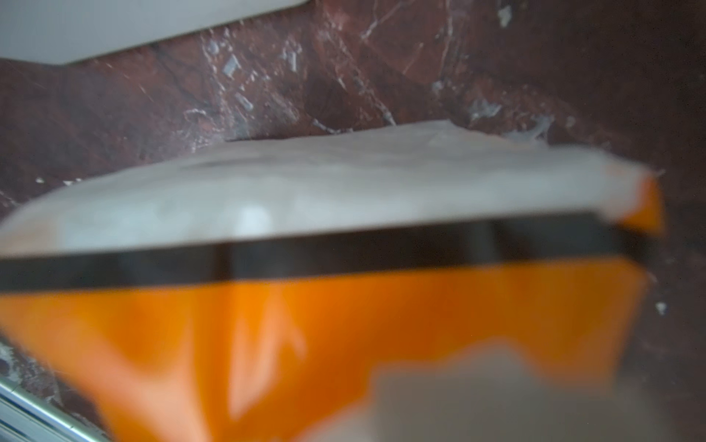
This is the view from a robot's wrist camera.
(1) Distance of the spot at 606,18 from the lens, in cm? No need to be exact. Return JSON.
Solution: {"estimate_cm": 7}
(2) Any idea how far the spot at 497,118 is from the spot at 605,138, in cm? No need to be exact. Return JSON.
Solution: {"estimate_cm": 4}
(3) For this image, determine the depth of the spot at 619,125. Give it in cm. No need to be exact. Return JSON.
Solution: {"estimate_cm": 8}
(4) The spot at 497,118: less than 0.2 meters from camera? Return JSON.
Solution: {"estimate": true}
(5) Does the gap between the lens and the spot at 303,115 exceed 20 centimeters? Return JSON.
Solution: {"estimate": false}
